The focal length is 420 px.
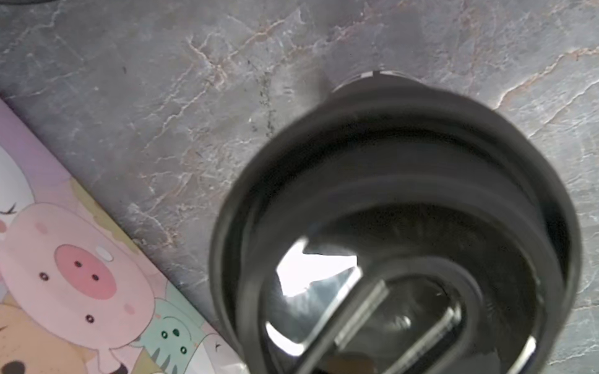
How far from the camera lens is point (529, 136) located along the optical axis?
0.18 m

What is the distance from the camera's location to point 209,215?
9.05 inches

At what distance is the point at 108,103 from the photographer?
8.45 inches

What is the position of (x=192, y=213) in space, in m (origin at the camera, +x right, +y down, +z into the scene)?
(-0.053, 0.014, 0.231)

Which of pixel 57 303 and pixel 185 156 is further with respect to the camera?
pixel 185 156

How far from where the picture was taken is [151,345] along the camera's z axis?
0.703 ft

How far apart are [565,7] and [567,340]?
0.586ft

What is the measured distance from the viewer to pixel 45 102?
220 mm

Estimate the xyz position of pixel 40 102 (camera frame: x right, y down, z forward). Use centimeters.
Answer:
(-11.5, -3.5, 22.1)

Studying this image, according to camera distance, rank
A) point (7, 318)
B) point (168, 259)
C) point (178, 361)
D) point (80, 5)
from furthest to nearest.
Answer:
point (168, 259)
point (178, 361)
point (80, 5)
point (7, 318)

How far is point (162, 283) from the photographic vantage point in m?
0.24

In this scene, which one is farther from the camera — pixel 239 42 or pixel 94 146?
pixel 94 146

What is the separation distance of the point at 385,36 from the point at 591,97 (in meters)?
0.10

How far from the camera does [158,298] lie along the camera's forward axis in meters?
0.23

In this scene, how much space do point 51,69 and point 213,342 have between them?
150 mm

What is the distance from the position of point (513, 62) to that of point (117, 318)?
209 mm

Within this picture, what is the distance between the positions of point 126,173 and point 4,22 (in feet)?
0.24

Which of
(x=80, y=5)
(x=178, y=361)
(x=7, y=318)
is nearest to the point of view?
(x=7, y=318)

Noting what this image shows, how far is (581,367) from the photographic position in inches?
9.09

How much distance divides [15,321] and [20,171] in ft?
0.21

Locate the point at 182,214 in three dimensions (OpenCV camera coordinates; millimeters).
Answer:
(-58, 14, 232)

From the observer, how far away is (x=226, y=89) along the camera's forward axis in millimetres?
202

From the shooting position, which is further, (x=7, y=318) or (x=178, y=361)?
(x=178, y=361)
